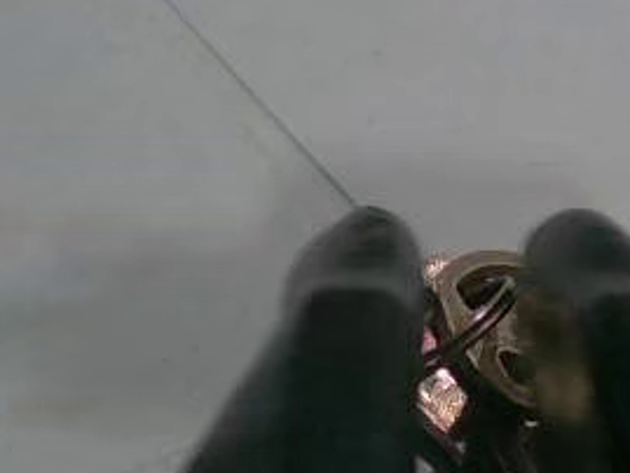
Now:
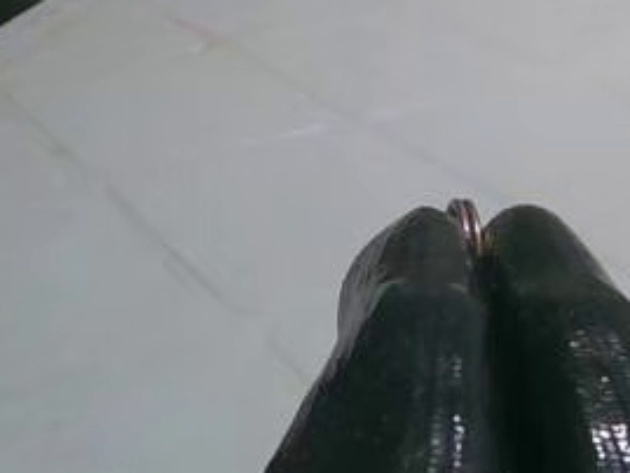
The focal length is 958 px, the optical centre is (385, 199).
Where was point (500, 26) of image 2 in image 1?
out of view
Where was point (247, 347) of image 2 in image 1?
[76, 45]
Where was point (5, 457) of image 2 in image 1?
out of view
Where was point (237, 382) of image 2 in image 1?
[47, 102]
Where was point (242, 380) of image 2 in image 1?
[55, 99]
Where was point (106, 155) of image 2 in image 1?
out of view
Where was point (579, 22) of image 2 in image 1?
out of view
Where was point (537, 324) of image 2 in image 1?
on the gripper
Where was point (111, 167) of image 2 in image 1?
out of view
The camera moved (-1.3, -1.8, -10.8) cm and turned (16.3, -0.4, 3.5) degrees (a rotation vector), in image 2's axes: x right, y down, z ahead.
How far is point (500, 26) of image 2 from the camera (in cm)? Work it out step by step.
Same point in image 1: out of view, so can't triangulate
Estimated depth ≈ 52.7 cm
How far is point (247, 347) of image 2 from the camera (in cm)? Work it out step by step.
Same point in image 1: (76, 45)
Lens distortion: small
Without the rotation = (76, 45) rotated by (-16.3, 0.4, -3.5) degrees = (84, 338)
Disparity in x = 84 − 247 = -163 px
Pixels from centre = 84 − 385 = -301 px
Depth = (focal length × move right − pixels from centre × move ahead) / disparity = (958 × (-1.3) − (-301) × (-10.8)) / (-163) = (-1245.4 − 3250.8) / (-163) = -4496.2 / (-163) = 27.6 cm
